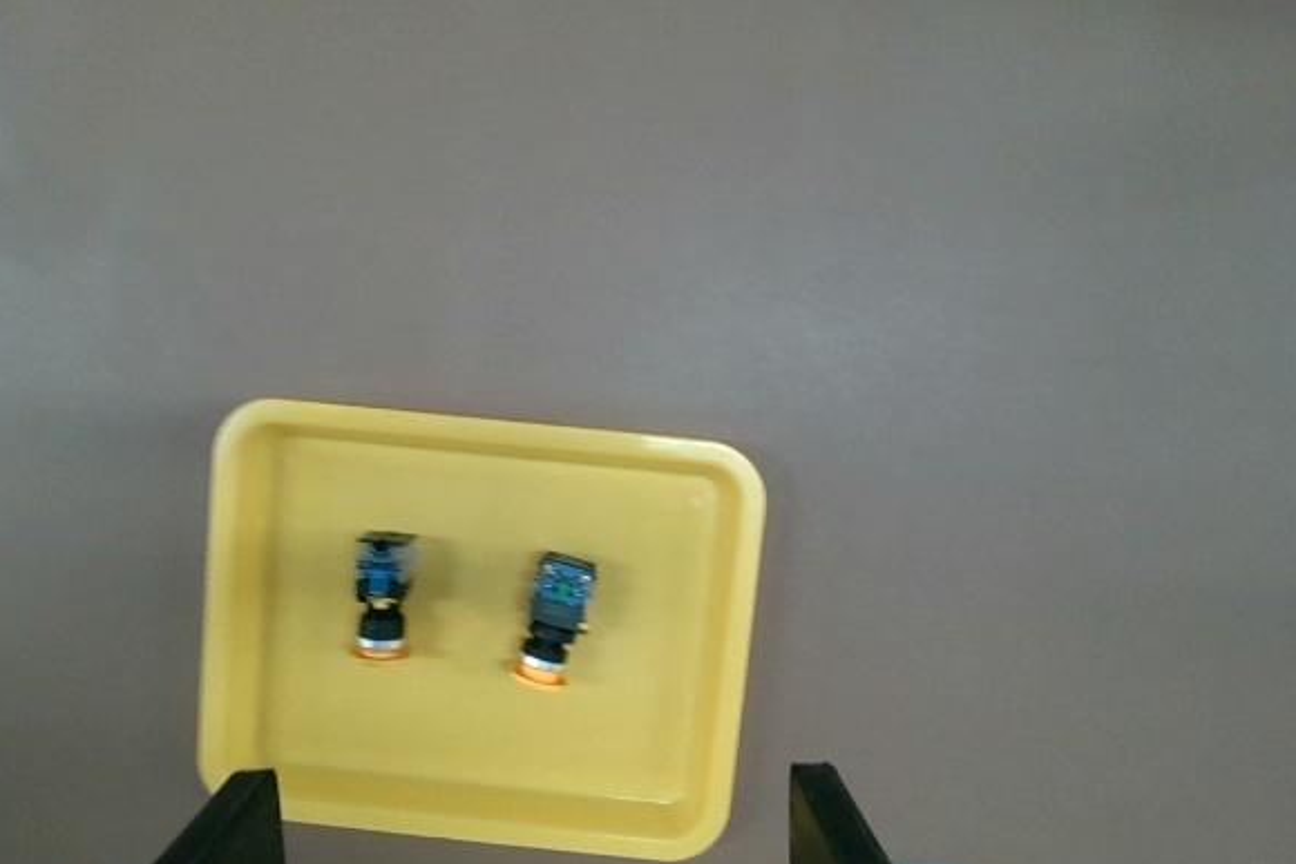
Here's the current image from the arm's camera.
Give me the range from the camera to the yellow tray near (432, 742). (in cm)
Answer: 56.3 cm
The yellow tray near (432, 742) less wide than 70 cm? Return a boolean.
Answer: true
